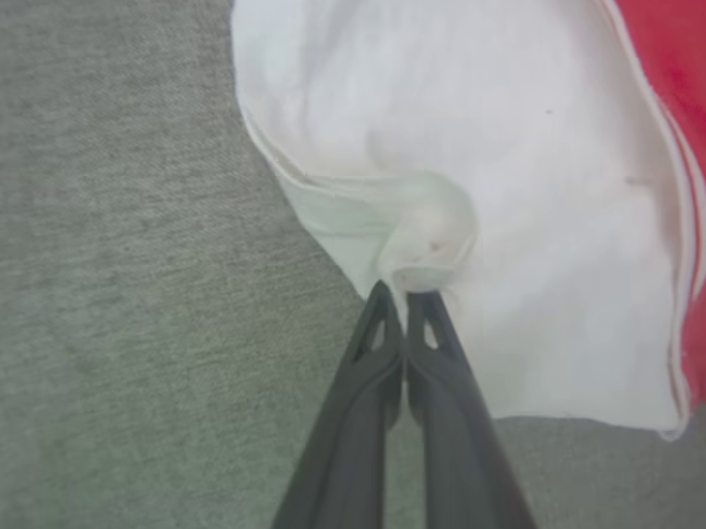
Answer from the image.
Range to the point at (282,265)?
approx. 111 mm
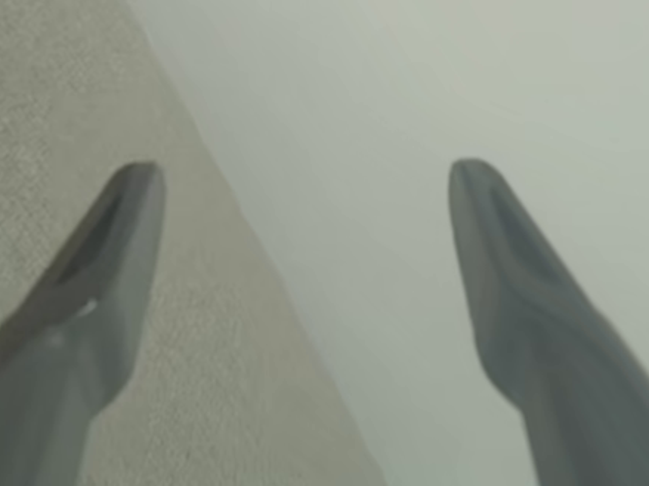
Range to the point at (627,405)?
approx. 69 mm
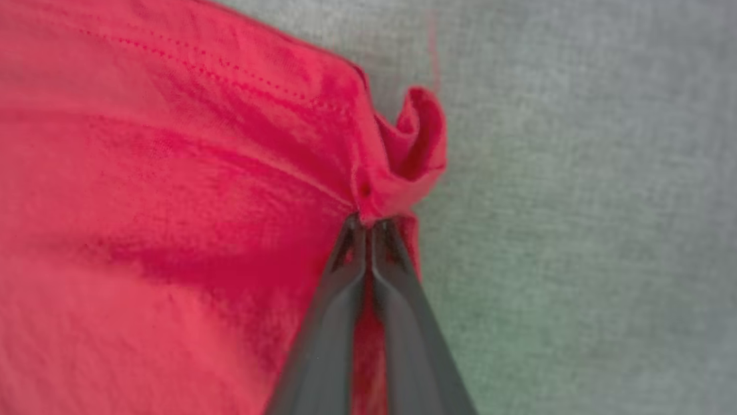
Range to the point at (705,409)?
approx. 112 mm
